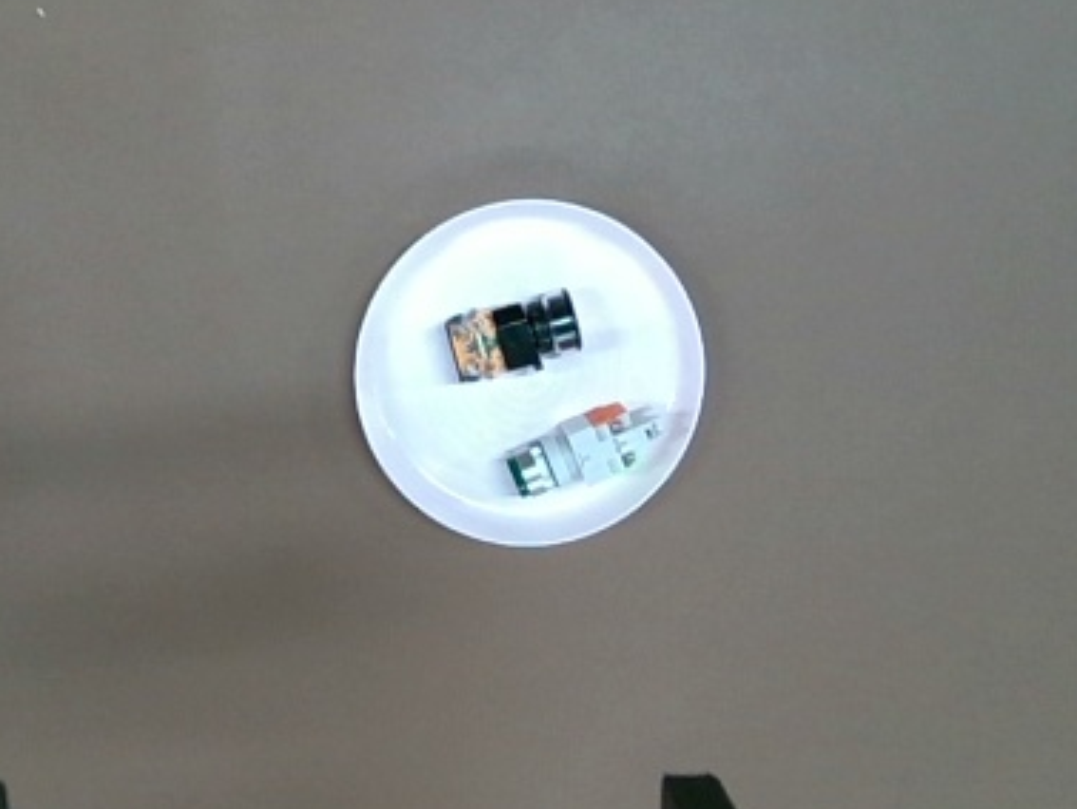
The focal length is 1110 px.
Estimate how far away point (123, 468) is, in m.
0.612
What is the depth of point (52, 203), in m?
0.591
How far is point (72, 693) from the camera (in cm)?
63.1
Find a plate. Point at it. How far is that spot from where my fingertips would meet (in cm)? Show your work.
Where the fingertips would meet: at (335, 798), depth ≈ 16.4 cm
Plate: at (443, 434), depth ≈ 60.3 cm
Ahead = object depth − fingertip depth = 60.3 − 16.4 = 43.9 cm
Right of the fingertips ≈ 3.0 cm
Down from the fingertips ≈ -4.0 cm
Total distance = √(ahead² + right² + down²) = √(43.9² + 3.0² + (-4.0)²) = 44.2 cm
